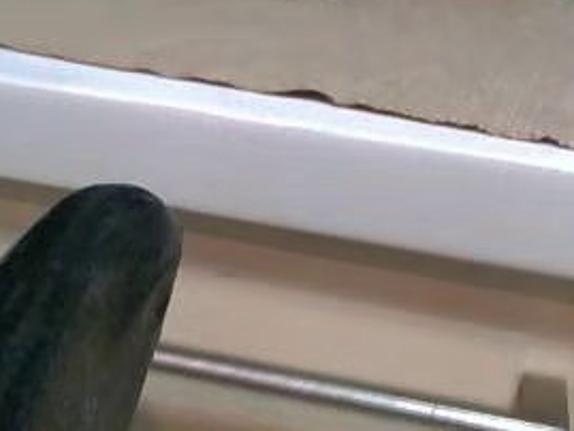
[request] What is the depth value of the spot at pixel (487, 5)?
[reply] 0.481 metres
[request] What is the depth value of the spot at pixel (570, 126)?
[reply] 0.276 metres
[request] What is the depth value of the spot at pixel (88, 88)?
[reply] 0.280 metres
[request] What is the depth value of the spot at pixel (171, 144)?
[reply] 0.275 metres
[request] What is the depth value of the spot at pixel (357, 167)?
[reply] 0.262 metres
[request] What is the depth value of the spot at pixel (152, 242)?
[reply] 0.096 metres
